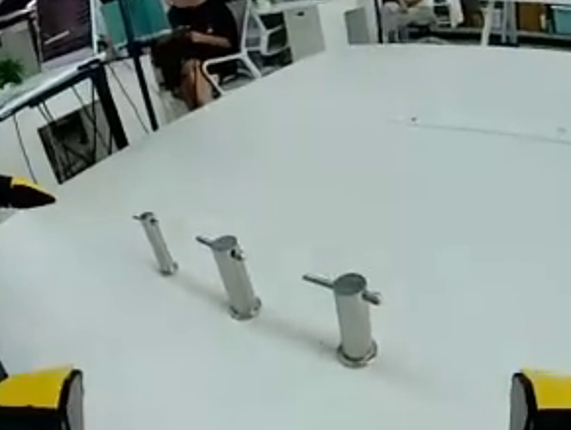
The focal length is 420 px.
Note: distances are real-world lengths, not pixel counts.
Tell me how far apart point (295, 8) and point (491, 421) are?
370.6 centimetres

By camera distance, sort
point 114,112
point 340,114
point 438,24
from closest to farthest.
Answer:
1. point 340,114
2. point 114,112
3. point 438,24

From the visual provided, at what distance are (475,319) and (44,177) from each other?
85.14 inches

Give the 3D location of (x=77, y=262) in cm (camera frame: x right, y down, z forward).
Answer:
(-23.3, 5.5, 42.5)

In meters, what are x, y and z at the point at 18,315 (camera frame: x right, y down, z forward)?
(-0.273, 0.107, 0.356)

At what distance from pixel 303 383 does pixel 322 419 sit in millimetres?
31

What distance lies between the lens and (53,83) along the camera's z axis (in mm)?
662

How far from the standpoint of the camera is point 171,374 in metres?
0.275

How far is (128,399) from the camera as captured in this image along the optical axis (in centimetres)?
25.8

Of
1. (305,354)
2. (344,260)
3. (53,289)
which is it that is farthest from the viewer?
(53,289)

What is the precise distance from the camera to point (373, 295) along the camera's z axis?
0.232 meters

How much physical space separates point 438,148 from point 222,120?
16.56 inches

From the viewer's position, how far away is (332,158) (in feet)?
1.733

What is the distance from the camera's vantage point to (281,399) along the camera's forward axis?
9.62 inches

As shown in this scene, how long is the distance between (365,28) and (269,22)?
1009 mm

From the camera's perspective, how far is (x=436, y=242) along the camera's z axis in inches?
13.60

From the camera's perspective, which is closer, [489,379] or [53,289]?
[489,379]

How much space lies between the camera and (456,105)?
2.015ft

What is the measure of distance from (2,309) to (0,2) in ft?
17.836

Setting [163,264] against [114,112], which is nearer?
[163,264]

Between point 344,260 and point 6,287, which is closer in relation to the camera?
point 344,260

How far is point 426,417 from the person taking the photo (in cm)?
21.2

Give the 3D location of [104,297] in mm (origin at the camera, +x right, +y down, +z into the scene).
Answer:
(-170, 80, 364)
